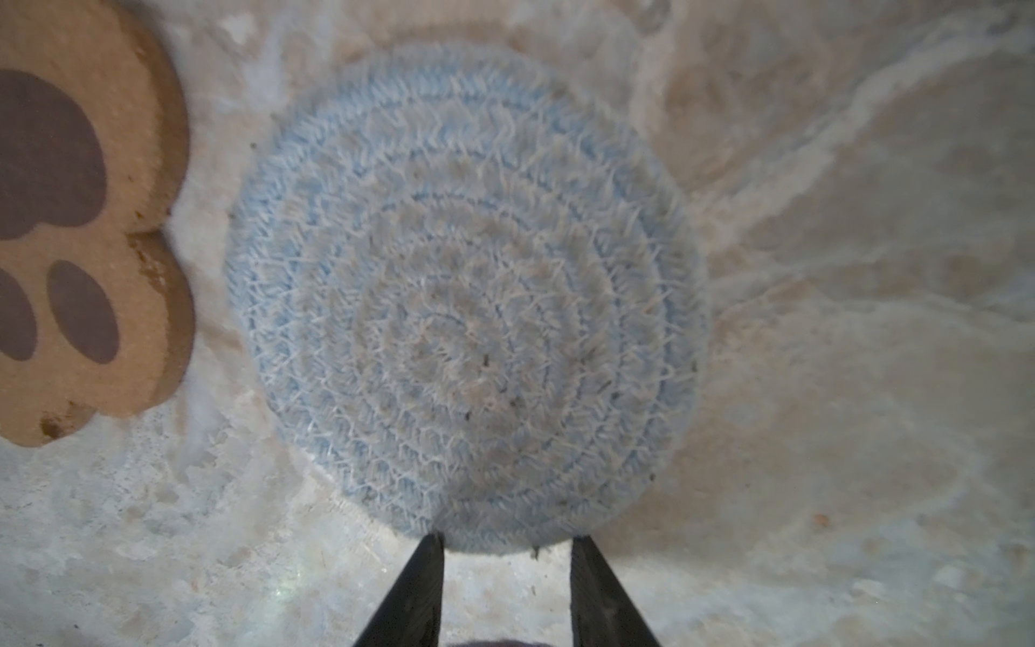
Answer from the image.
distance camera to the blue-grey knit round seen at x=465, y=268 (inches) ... 3.2
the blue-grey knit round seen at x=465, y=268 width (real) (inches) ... 4.5
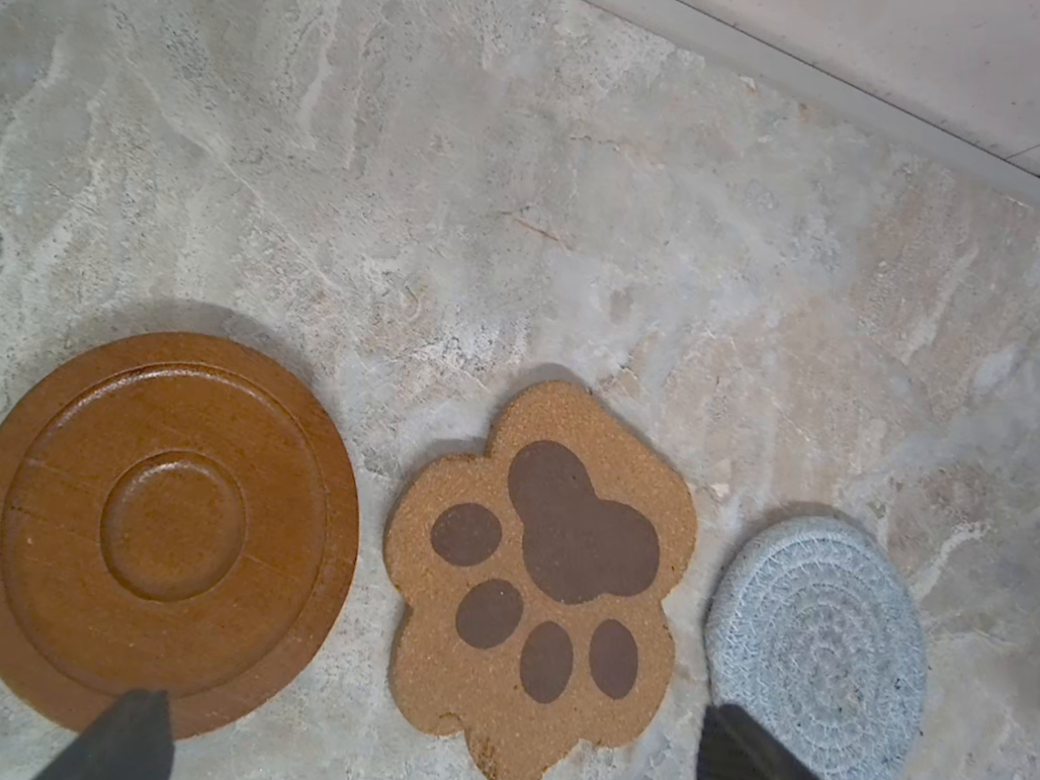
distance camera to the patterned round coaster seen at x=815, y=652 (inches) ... 10.6
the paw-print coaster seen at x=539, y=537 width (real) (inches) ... 4.7
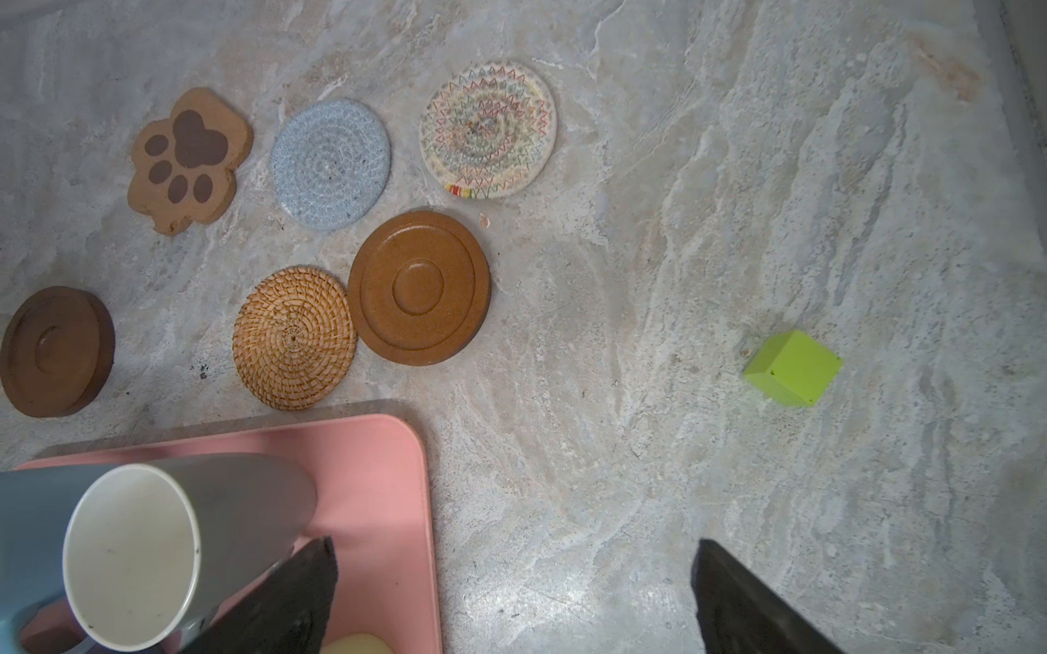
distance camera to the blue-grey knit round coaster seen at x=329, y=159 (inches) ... 12.1
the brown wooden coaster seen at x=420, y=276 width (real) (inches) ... 4.3
